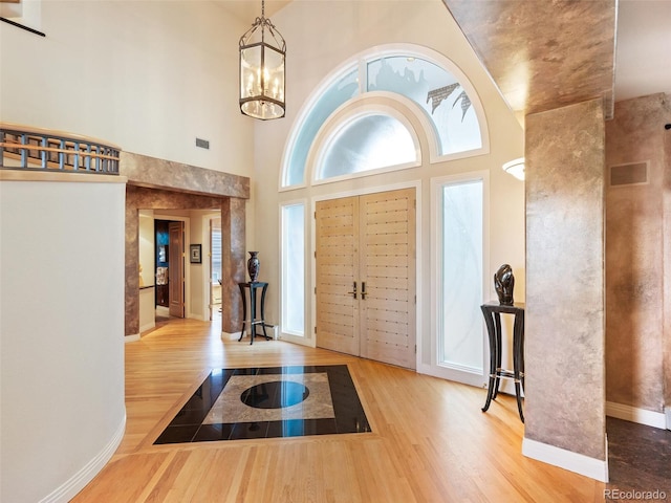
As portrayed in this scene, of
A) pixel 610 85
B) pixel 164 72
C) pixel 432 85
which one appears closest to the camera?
pixel 610 85

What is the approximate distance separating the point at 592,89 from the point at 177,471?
12.2ft

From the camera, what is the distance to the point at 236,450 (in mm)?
2543

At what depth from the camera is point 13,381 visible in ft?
5.90

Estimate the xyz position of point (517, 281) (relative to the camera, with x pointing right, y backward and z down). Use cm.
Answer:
(189, -343, 31)

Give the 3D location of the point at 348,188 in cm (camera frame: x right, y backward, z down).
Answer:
(20, -494, -95)

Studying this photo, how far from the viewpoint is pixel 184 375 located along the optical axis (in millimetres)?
4164

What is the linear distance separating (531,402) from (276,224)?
181 inches

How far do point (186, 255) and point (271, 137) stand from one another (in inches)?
148

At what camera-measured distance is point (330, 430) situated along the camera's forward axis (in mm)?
2828

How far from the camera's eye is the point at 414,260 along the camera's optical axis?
4.22 metres

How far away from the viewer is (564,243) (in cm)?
230

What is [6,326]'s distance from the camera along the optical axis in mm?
1777

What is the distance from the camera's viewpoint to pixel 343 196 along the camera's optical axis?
197 inches

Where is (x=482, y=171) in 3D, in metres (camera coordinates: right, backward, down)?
(1.63, -3.65, -0.89)

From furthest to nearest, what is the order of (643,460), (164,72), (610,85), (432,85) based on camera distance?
1. (164,72)
2. (432,85)
3. (643,460)
4. (610,85)

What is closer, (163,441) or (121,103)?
(163,441)

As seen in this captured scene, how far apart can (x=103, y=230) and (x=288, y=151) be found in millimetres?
3883

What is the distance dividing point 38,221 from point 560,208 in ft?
10.9

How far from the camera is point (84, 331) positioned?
2184 millimetres

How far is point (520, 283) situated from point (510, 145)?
1.46 m

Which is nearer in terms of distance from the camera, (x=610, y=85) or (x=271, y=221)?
(x=610, y=85)

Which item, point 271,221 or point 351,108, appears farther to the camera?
point 271,221
